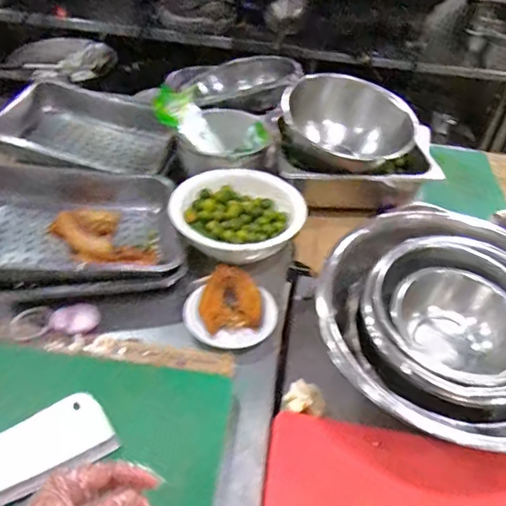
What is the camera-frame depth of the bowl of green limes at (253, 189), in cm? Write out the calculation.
Edge pixels: (168, 214), (308, 214)
Real size parallel to the image plane ≈ 25.7 cm
Size in pixels = 308 - 168 = 140 px
Focal length ≈ 490 px
Distance from the camera = focal length × real size / size in pixels = 490 × 25.7 / 140 = 90.0 cm
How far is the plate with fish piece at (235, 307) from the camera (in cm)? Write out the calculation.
Edge pixels: (200, 286), (259, 343)
Real size parallel to the image plane ≈ 12.9 cm
Size in pixels = √((259 - 200)² + (343 - 286)²) = 82 px
Distance from the camera = focal length × real size / size in pixels = 490 × 12.9 / 82 = 77.1 cm
